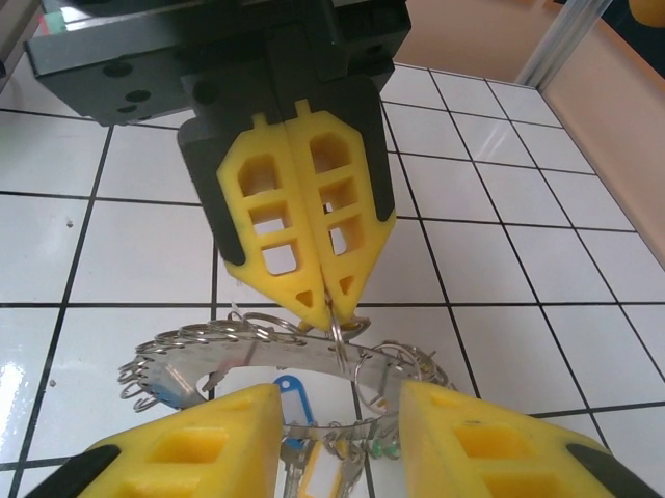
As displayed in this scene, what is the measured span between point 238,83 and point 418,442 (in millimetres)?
91

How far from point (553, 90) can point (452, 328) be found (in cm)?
56.0

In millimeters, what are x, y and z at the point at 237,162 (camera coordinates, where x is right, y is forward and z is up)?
(-24, 105, 23)

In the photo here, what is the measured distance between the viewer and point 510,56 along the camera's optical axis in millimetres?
687

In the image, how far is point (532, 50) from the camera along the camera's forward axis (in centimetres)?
68.3

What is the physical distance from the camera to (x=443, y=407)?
0.08 metres

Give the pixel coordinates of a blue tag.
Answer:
[285,399]

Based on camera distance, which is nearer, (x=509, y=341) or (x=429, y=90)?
(x=509, y=341)

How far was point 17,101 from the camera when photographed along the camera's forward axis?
0.38 metres

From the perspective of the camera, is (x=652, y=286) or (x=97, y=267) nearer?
(x=97, y=267)

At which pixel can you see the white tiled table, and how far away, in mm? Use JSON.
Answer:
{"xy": [499, 259], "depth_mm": 413}

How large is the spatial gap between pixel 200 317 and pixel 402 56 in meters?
0.55

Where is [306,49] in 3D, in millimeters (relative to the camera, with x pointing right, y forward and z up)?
(-7, 102, 51)

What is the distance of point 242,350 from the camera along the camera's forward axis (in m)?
0.14

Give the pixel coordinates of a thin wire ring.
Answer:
(338, 336)

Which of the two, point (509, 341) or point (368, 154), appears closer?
point (368, 154)

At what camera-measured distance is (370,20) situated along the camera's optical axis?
0.12m

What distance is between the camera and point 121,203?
34.0cm

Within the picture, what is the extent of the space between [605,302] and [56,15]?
481 millimetres

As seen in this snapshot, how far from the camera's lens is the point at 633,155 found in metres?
0.56

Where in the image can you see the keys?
[301, 462]
